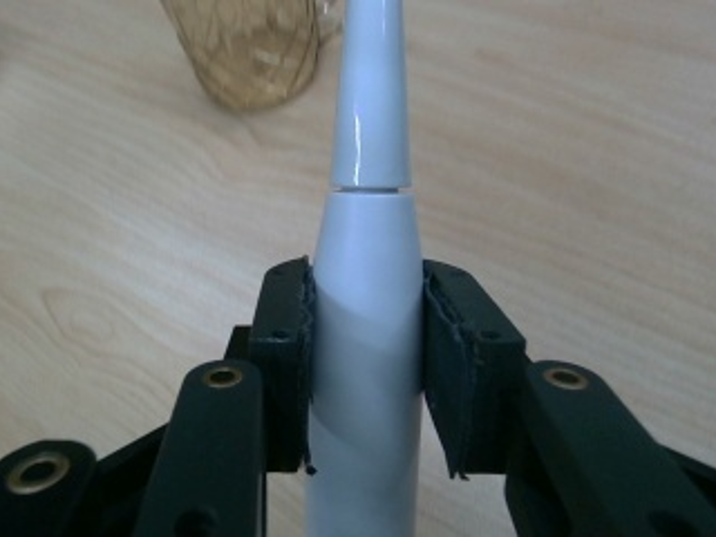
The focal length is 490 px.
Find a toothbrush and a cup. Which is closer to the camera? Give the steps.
Toothbrush: at (365, 352), depth ≈ 8.8 cm
Cup: at (251, 39), depth ≈ 22.8 cm
Depths: 8.8 < 22.8
Closer to the camera: toothbrush
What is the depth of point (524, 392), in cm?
7.0
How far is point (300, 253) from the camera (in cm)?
21.9
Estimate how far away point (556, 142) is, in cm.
23.0
